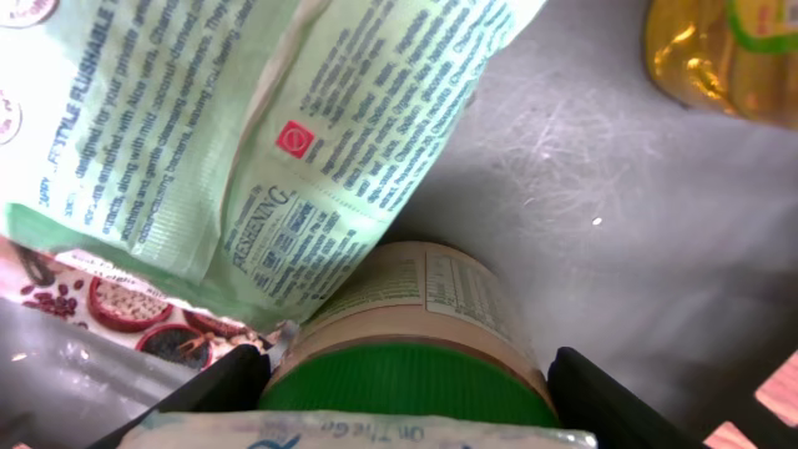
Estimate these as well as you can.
Seen from the camera, in which direction would pushing the green ribbed cap @ (417, 379) sideways first bring it nearer to the yellow bottle @ (721, 43): right or left? -> Right.
Would a gripper nudging the yellow bottle @ (721, 43) straight to the image's closest side edge push it right or left? -> Right.
